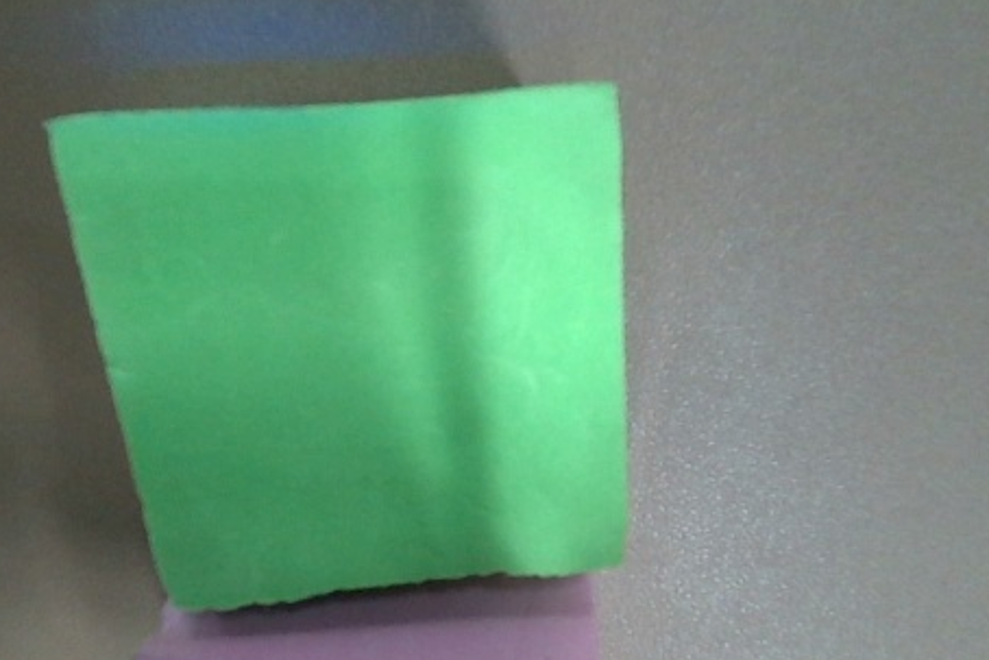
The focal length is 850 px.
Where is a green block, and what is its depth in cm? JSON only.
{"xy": [356, 301], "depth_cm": 9.4}
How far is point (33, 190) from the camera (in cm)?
15.4
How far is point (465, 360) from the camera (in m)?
0.10
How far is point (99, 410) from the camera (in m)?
0.17
